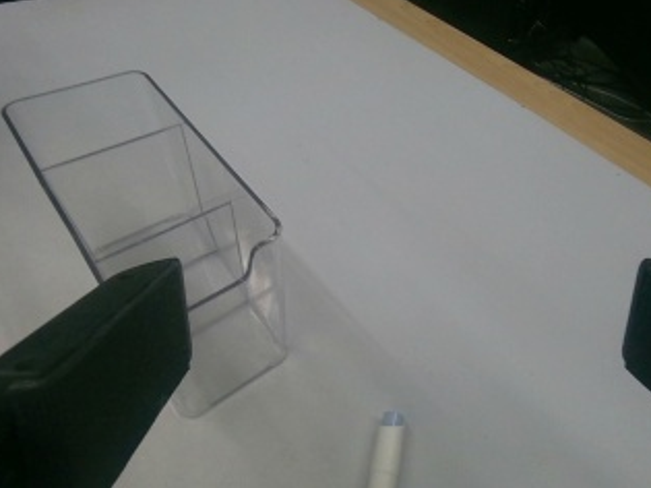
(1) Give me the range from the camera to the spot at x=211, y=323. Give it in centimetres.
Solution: It's roughly 17.2 cm from the lens.
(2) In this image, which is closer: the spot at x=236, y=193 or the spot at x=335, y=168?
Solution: Pretty sure it's the spot at x=236, y=193.
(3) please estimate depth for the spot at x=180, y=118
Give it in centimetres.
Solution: 20.3 cm.
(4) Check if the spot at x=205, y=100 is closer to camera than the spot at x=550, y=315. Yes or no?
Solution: No
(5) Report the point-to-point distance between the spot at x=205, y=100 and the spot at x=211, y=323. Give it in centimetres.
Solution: About 27.1 cm.
